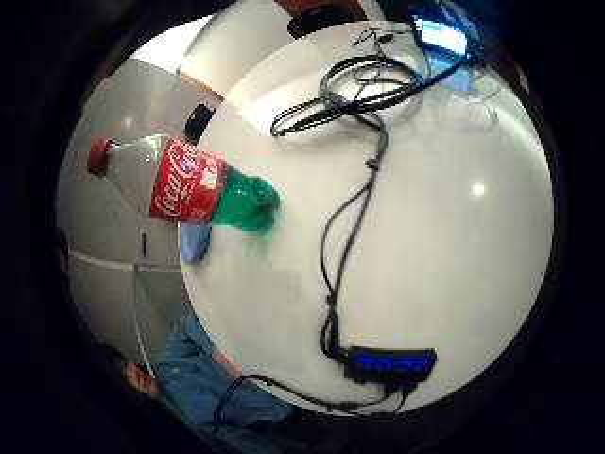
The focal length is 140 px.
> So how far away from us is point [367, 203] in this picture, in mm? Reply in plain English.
The distance between the lens and point [367, 203] is 128 mm.
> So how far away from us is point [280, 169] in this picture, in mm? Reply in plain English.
The distance between the lens and point [280, 169] is 200 mm.
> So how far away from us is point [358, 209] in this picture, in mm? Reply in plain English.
The distance between the lens and point [358, 209] is 135 mm.
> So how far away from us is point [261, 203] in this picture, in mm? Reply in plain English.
The distance between the lens and point [261, 203] is 152 mm.
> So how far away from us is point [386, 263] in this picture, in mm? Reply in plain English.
The distance between the lens and point [386, 263] is 113 mm.
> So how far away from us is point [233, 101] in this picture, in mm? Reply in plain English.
The distance between the lens and point [233, 101] is 452 mm.
